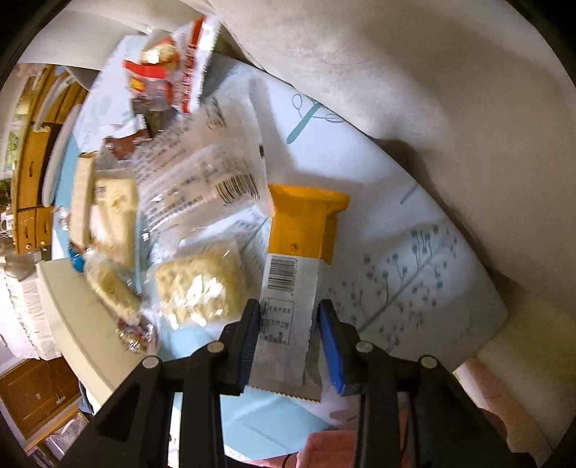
What distance separates the orange-ended packet located at [292, 288] from the camera? Roughly is fine.
Roughly 12cm

Which sits further from the lens, the surface at [443, 194] or the surface at [198, 320]?
The surface at [198, 320]

What's the range from the camera to the surface at [375, 137]? Roughly is fine.
Roughly 12cm

What is the depth value of the surface at [353, 371]? Roughly is fine.
Roughly 7cm

how far away is the surface at [444, 267] from the camera in this shot
Roughly is fine.
Roughly 13cm

How far off is the surface at [444, 267] from the orange-ended packet located at [292, 288]? Roughly is fine.
Roughly 11cm

Can you measure the surface at [353, 371] to the surface at [198, 320]? Roughly is fine.
Roughly 11cm

